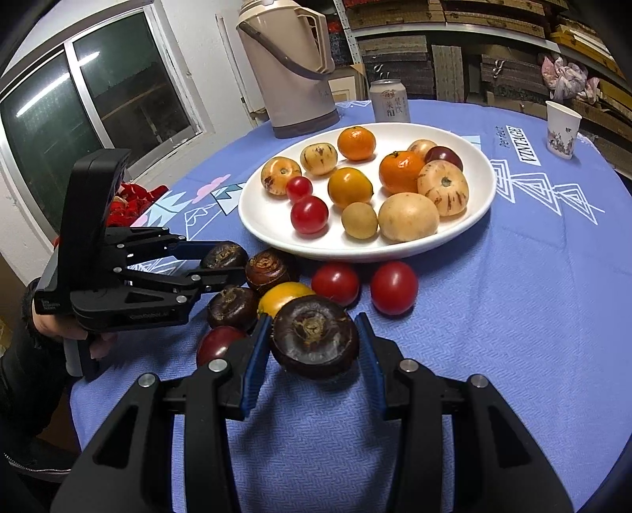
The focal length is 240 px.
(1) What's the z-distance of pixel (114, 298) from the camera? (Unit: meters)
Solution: 0.110
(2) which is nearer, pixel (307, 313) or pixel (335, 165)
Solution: pixel (307, 313)
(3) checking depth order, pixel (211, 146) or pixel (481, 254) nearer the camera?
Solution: pixel (481, 254)
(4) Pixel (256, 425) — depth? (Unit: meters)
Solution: 0.116
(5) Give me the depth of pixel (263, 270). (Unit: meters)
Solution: 0.177
